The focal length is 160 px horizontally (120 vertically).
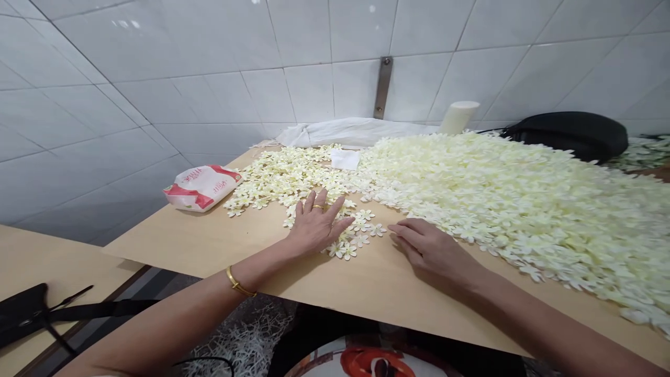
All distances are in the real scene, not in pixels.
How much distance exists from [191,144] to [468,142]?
116.8 centimetres

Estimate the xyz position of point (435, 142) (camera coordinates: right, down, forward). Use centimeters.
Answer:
(23.4, -13.6, 36.4)

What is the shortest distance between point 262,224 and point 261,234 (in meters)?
0.028

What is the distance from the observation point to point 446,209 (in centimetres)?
30.4

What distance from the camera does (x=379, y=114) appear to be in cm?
53.0

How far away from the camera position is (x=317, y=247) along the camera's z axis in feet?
0.810

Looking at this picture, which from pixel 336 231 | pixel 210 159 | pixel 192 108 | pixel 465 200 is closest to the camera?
pixel 336 231

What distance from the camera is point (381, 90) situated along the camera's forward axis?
48.0 cm

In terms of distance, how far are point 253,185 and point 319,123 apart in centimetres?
36.4

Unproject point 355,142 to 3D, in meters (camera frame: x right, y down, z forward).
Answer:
(0.090, -0.210, 0.561)

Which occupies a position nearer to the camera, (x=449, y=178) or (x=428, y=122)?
(x=449, y=178)

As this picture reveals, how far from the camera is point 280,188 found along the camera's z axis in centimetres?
39.2

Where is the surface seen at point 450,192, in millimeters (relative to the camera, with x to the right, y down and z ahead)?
(228, 7, 311)

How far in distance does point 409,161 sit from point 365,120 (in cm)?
26.5

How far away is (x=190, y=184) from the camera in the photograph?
35.8 centimetres

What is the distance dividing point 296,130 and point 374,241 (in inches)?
20.68

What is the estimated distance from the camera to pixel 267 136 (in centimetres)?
71.4

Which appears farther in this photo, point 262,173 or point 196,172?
point 262,173

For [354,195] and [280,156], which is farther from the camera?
[280,156]

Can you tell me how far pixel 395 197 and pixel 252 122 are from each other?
685 millimetres

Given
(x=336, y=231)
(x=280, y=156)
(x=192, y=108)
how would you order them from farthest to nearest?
(x=192, y=108) → (x=280, y=156) → (x=336, y=231)

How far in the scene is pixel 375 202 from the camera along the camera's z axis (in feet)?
1.194

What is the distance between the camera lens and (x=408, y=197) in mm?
342
